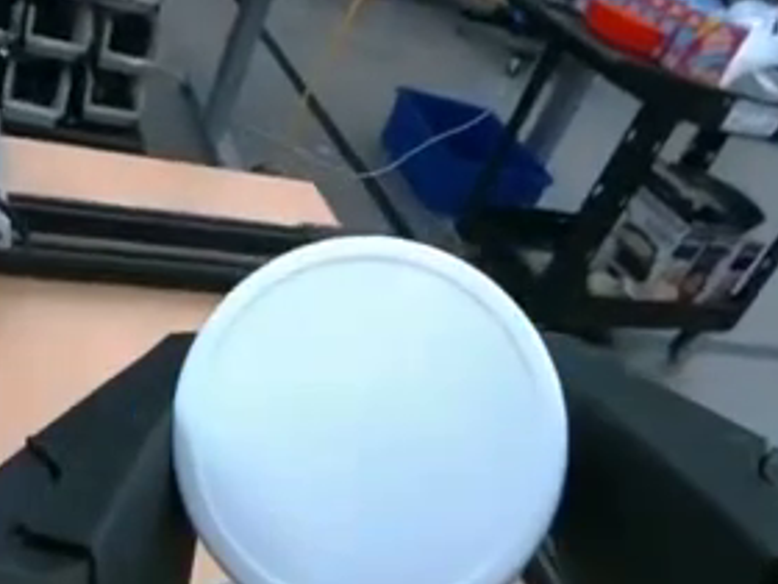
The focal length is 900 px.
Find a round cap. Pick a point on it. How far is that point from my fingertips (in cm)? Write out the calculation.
Where the fingertips would meet: at (361, 368), depth: about 10.9 cm
Round cap: at (370, 404), depth: about 7.8 cm
Ahead = object depth - fingertip depth = 7.8 - 10.9 = -3.1 cm
Right of the fingertips: about -0.2 cm
Down from the fingertips: about -0.2 cm
Total distance = sqrt(ahead^2 + right^2 + down^2) = sqrt((-3.1)^2 + (-0.2)^2 + (-0.2)^2) = 3.1 cm
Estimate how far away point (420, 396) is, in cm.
7.8
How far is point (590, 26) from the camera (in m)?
2.038
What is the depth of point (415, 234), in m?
2.666
